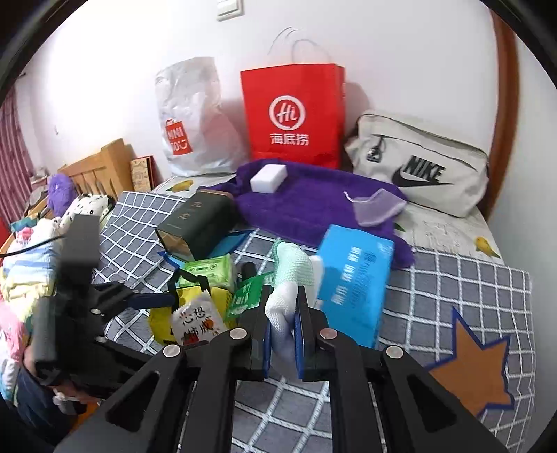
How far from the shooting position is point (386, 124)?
14.83 inches

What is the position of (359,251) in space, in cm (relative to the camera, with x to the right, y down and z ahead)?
(8.6, 1.6, 23.1)

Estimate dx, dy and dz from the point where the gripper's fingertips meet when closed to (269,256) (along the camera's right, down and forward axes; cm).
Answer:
(-2.1, -0.8, 18.5)

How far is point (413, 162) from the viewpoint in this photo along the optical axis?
1.190 ft

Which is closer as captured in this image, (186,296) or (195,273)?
(186,296)

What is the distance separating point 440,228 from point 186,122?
0.603m

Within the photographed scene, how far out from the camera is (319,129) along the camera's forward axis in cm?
42.8

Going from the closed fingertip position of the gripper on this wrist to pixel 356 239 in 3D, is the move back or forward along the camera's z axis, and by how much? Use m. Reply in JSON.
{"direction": "forward", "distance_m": 0.116}

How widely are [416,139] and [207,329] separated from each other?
492 millimetres

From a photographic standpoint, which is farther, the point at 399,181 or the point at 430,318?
the point at 399,181

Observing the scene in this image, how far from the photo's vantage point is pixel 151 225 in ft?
1.297

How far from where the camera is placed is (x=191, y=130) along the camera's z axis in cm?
43.7

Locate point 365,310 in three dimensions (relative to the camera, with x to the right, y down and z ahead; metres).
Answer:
(0.074, 0.066, 0.177)

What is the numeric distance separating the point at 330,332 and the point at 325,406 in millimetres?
150

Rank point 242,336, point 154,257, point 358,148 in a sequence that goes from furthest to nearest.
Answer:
point 358,148, point 154,257, point 242,336

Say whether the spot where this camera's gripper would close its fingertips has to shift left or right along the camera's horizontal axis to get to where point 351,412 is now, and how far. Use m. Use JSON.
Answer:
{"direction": "right", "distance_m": 0.017}

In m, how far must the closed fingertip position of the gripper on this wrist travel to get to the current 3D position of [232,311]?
0.110

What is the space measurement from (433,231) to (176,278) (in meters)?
0.434

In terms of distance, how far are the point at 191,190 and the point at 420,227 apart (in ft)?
1.722

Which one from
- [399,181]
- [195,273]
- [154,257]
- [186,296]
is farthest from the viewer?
[399,181]

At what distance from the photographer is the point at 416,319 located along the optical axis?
0.214 m

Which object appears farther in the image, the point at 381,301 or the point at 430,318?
the point at 430,318

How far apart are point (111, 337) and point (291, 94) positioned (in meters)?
0.552

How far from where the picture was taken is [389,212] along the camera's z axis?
312 mm

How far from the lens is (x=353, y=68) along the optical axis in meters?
0.404

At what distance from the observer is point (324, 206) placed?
1.305ft

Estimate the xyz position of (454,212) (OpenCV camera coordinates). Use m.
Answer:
(0.378, -0.055, 0.359)
